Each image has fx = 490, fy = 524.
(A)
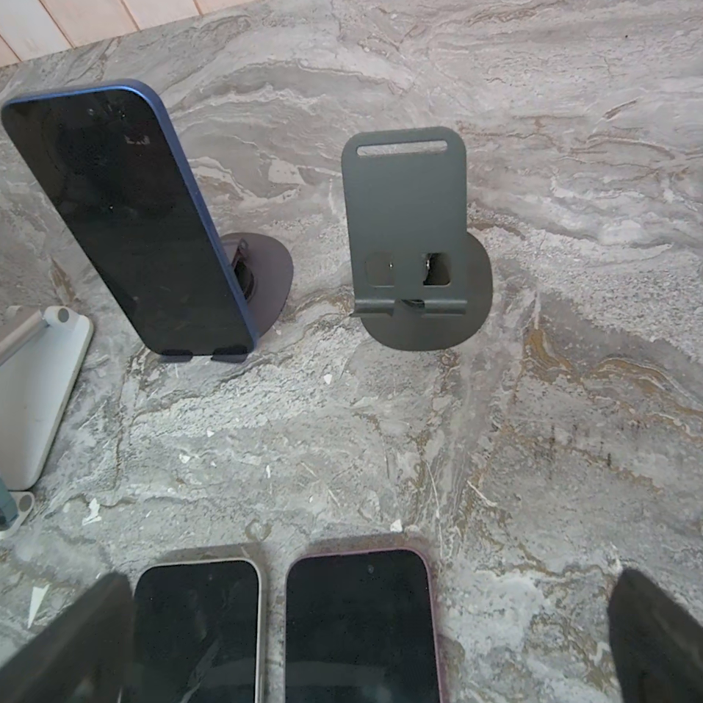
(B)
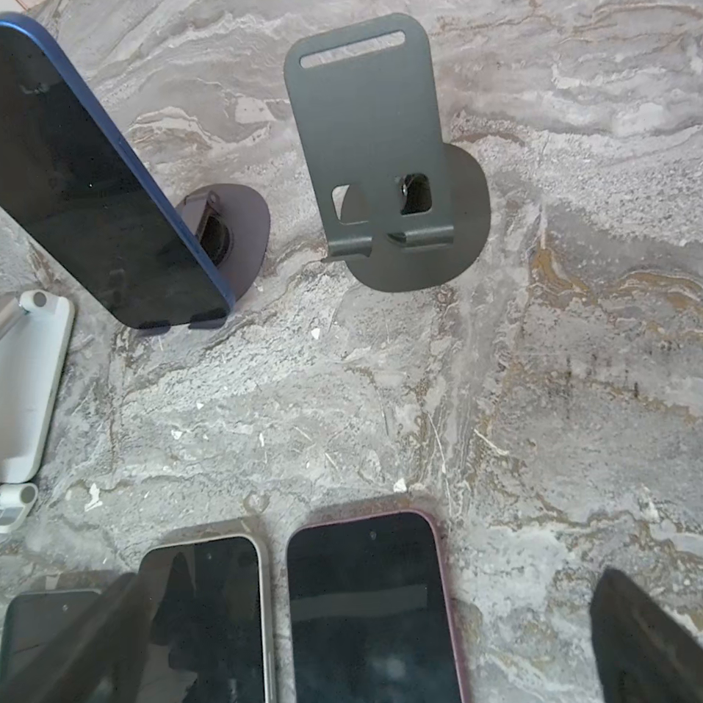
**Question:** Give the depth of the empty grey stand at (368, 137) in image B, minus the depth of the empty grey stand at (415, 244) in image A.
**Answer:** -42 millimetres

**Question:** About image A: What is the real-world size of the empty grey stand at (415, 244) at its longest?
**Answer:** 118 millimetres

